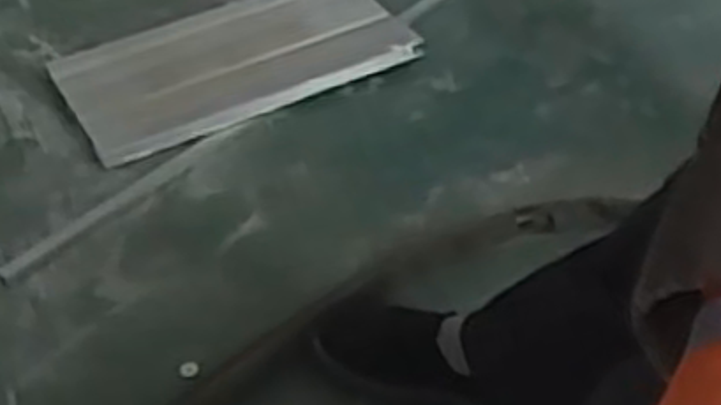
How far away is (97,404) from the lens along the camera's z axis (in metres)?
1.20

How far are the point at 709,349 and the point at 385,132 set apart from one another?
53.22 inches

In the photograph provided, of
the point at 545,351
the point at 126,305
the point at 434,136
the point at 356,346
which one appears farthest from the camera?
the point at 434,136

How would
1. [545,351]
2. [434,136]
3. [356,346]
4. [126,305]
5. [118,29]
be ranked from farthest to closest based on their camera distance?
[118,29], [434,136], [126,305], [356,346], [545,351]

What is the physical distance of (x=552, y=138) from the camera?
1.54 metres

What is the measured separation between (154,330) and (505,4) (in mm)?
792

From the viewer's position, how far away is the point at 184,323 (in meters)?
1.27

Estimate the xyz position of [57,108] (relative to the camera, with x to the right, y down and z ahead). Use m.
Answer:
(-0.410, -0.128, 1.615)

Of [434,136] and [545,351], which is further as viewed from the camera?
[434,136]

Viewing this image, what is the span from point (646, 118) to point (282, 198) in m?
0.51

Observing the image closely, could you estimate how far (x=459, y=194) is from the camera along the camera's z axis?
1457 mm

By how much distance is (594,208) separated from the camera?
132.0cm

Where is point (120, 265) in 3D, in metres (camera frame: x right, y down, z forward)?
(-0.274, 0.072, 1.369)

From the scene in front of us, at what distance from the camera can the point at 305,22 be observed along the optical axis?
1.71 meters

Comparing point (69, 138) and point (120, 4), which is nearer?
point (69, 138)

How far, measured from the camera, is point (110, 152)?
152.1 centimetres

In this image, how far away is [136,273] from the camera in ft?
4.48

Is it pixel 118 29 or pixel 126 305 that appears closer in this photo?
pixel 126 305

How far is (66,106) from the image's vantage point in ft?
5.29

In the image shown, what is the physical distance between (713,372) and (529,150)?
4.304 feet

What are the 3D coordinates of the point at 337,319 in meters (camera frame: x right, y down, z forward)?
(-0.023, 0.118, 1.208)

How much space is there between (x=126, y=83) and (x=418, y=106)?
0.40 meters

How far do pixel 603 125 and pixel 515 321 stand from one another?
66.4 centimetres
